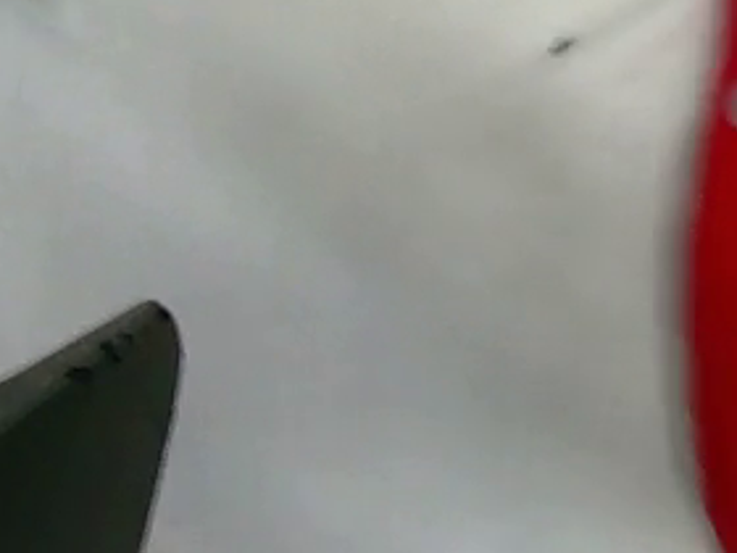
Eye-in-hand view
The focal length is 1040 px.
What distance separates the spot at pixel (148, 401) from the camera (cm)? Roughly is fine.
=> Around 13 cm.
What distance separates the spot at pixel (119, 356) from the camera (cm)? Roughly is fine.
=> Around 12 cm.
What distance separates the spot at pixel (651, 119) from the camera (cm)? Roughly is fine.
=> Around 24 cm.
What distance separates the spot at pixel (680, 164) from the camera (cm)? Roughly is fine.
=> Around 24 cm.
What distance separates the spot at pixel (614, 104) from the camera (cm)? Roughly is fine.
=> Around 24 cm.
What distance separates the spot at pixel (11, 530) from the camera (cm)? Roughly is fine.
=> Around 10 cm.
